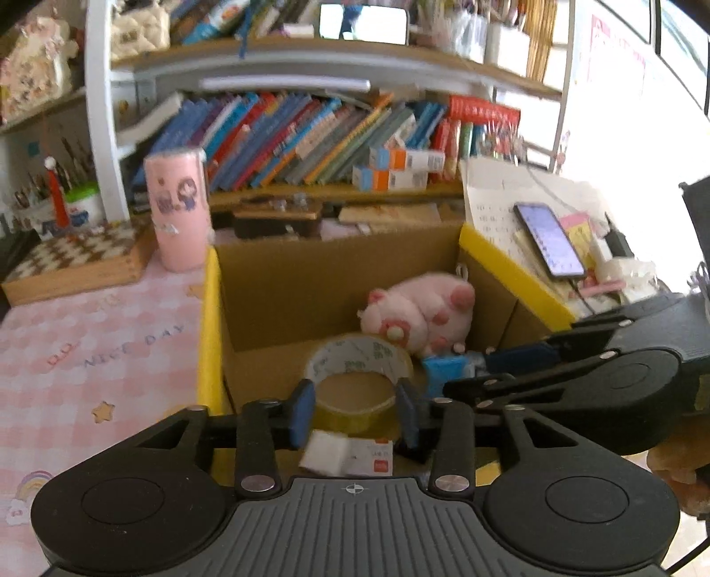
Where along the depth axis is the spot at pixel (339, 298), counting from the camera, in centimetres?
30.9
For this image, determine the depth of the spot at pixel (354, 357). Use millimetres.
294
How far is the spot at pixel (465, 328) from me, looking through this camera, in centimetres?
29.4
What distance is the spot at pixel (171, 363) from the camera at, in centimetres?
29.1
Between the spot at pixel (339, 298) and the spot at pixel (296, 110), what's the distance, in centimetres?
42.7
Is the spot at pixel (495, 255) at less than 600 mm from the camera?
Yes
